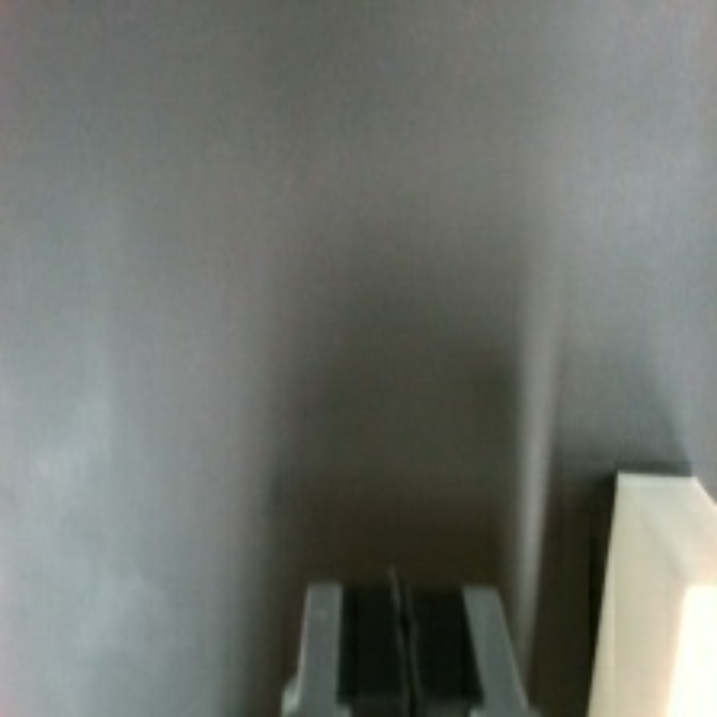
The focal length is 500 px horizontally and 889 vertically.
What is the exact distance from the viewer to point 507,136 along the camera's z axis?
0.374 feet

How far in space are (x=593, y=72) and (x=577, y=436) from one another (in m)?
0.049

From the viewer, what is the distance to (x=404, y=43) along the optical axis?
0.110 metres

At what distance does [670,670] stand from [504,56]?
8.2cm

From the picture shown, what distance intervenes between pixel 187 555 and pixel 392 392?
0.059 meters

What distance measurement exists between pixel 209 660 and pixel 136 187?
0.073 meters

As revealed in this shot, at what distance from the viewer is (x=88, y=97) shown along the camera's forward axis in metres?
0.112

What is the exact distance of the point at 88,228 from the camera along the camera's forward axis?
11.7 cm

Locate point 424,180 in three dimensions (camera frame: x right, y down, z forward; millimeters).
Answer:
(14, -22, 116)

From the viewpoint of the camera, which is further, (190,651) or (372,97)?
(190,651)

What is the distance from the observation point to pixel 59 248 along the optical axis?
11.8 centimetres

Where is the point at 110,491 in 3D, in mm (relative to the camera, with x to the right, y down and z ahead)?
(-64, 20, 129)

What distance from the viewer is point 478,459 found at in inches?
5.06

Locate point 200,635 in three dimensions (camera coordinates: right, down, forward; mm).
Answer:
(-44, 43, 137)

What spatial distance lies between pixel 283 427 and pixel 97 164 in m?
0.054

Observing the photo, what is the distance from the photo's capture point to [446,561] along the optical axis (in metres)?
0.134

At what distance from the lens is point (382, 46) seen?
0.110 m

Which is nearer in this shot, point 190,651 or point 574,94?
point 574,94

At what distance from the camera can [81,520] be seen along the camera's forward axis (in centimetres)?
13.0

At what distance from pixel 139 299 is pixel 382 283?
0.058 metres
